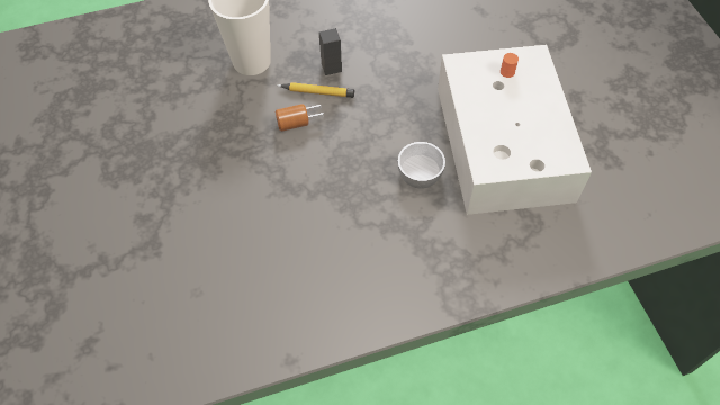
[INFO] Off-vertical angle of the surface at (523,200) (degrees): 0
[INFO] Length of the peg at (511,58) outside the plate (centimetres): 2.2
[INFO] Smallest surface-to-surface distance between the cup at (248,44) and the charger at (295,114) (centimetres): 7.4
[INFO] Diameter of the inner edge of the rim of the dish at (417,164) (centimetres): 4.8
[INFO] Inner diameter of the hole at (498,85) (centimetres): 1.3
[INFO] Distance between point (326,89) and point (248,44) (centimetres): 10.5
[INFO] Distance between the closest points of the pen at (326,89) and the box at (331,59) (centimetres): 2.2
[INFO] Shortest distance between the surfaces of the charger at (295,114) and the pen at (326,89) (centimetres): 2.6
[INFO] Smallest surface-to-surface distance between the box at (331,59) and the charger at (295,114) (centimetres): 5.8
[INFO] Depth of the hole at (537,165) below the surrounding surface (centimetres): 1.7
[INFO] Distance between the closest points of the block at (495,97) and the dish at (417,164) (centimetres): 1.5
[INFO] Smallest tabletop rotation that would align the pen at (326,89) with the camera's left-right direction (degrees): 8
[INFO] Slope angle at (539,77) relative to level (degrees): 0
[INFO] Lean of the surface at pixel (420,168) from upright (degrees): 90
